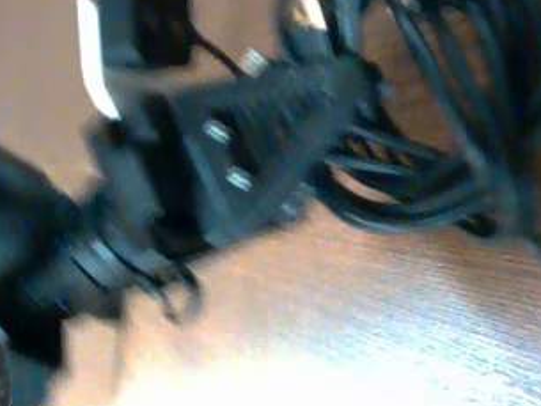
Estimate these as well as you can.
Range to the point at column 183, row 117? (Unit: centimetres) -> 23.0 centimetres
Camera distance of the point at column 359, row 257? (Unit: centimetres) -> 31.0 centimetres
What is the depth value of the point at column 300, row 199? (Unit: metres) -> 0.237 metres
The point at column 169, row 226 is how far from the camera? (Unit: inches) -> 8.8 inches
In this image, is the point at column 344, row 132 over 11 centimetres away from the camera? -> yep
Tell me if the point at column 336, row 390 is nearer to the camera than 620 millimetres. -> yep
